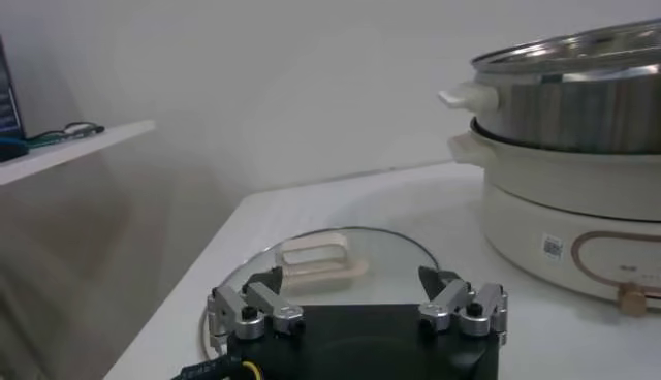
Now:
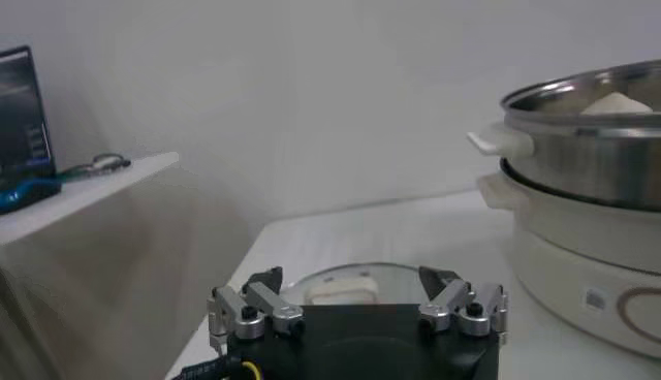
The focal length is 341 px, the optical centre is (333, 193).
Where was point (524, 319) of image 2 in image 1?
[489, 273]
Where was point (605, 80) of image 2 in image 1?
[574, 44]
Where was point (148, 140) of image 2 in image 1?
[123, 110]
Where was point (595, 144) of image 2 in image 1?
[558, 90]
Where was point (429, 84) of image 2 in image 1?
[408, 53]
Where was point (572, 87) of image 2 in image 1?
[541, 51]
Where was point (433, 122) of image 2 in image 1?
[412, 93]
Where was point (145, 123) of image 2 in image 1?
[120, 91]
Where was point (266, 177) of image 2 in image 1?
[246, 148]
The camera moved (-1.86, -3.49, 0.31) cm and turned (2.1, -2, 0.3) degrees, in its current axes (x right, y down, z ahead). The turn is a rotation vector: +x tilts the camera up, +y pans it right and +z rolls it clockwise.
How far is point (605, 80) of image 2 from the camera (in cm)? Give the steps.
Same point in image 1: (574, 44)
Lens distortion: small
Corrected for the turn = (574, 44) rotated by (-2.1, 2, -0.3) degrees = (588, 54)
Disparity in y = 54 - 80 = -26 px
Pixels from centre = 54 - 193 = -139 px
Depth = (focal length * move down - pixels from centre * move ahead) / disparity = (341 * (-3.49) - (-139) * 0.31) / (-26) = (-1190.09 - (-43.09)) / (-26) = -1147 / (-26) = 44.1 cm
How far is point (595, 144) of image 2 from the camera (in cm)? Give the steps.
Same point in image 1: (558, 90)
Lens distortion: small
Corrected for the turn = (558, 90) rotated by (-2.1, 2, -0.3) degrees = (572, 100)
Disparity in y = 100 - 144 = -44 px
Pixels from centre = 100 - 193 = -93 px
Depth = (focal length * move down - pixels from centre * move ahead) / disparity = (341 * (-3.49) - (-93) * 0.31) / (-44) = (-1190.09 - (-28.83)) / (-44) = -1161.26 / (-44) = 26.4 cm
